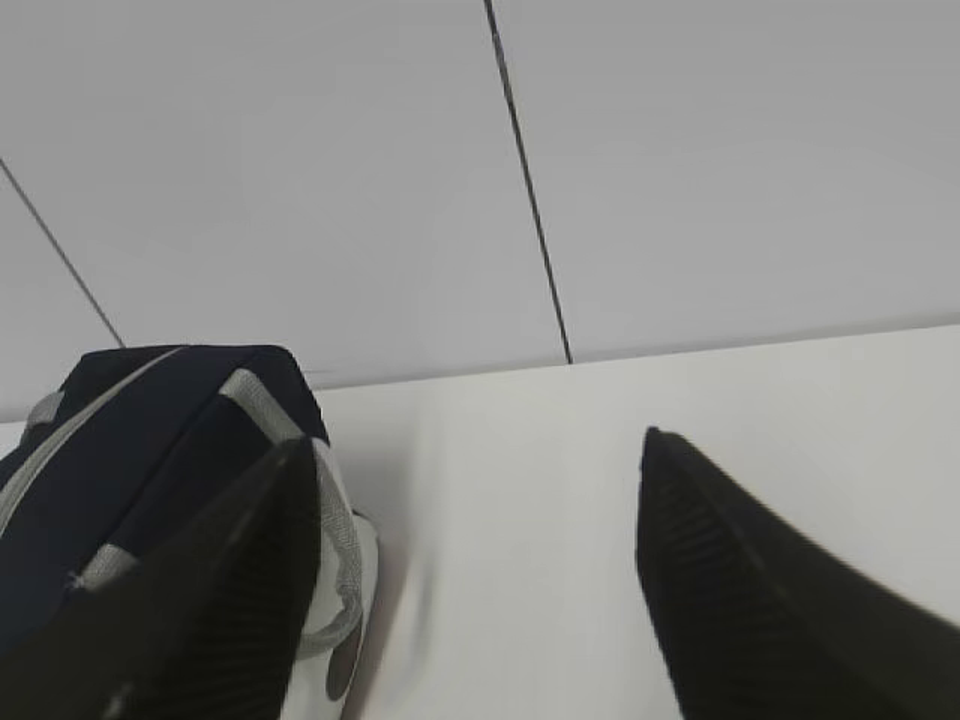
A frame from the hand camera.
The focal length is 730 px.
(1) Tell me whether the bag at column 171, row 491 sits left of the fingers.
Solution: Yes
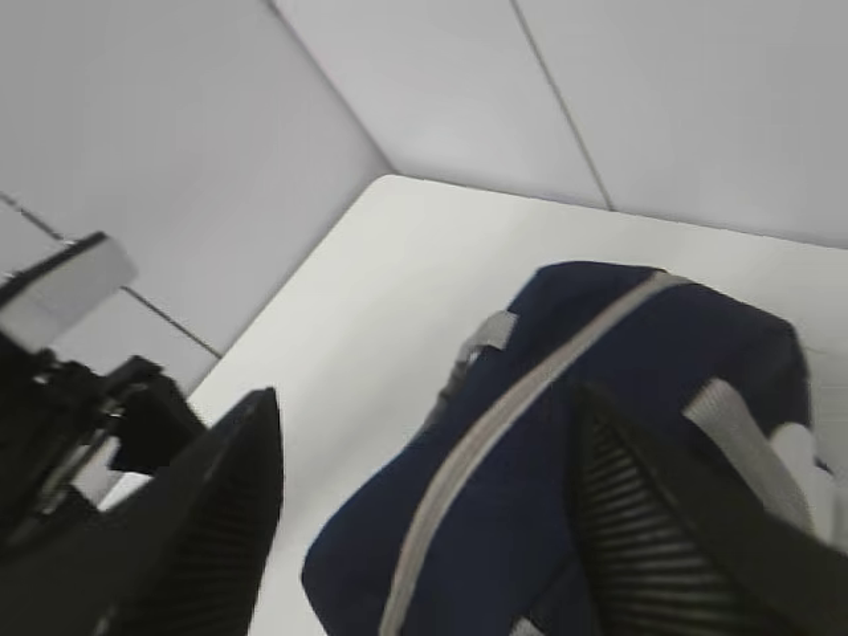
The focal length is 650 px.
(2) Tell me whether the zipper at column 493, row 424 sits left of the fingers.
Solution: No
